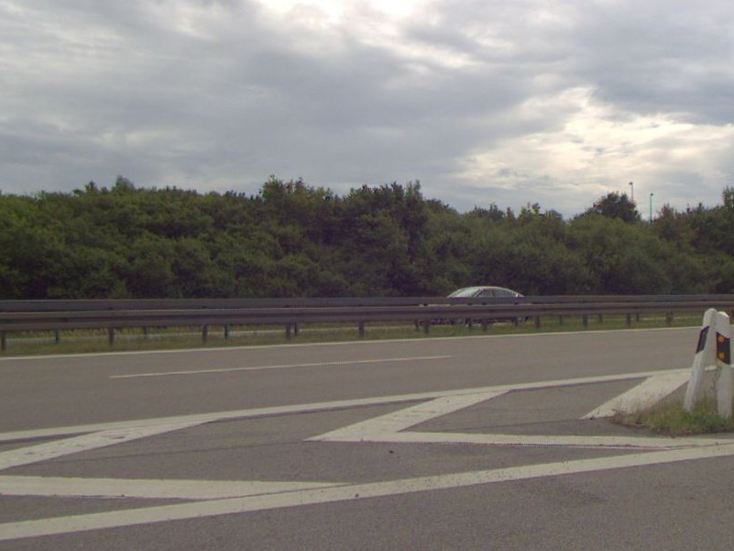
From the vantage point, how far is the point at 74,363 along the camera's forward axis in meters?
13.2

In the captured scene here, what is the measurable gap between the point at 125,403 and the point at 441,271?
121 ft

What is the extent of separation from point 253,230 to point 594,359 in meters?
30.0

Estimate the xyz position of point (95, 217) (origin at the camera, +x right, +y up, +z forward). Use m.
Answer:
(-12.15, 2.49, 40.84)

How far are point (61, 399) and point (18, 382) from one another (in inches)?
74.1

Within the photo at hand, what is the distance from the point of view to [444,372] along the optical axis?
1224 centimetres

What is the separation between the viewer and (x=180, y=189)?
44321 mm

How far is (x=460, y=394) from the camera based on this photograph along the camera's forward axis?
10113 mm

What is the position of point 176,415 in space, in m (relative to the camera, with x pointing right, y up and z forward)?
(-1.79, -1.27, 8.60)

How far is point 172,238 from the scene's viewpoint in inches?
1516

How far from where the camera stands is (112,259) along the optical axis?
36.4m

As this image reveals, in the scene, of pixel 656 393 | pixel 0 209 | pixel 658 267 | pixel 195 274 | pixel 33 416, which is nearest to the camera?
pixel 33 416

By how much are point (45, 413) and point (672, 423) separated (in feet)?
19.2

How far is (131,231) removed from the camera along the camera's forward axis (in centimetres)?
3921

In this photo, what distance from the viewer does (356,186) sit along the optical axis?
51350 millimetres

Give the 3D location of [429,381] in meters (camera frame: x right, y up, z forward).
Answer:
(0.79, -1.27, 11.25)

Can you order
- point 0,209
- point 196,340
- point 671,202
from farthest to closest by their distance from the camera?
point 671,202 → point 0,209 → point 196,340

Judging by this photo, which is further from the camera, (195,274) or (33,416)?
(195,274)

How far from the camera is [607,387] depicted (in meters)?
10.7

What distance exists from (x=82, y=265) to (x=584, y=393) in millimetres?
28618

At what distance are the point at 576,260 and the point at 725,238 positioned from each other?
74.8 feet

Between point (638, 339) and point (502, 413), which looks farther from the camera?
point (638, 339)
